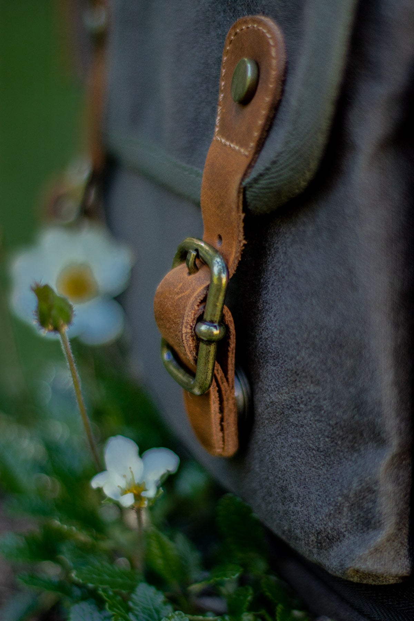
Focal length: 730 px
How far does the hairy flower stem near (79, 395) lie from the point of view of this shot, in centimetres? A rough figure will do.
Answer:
Around 17 cm.
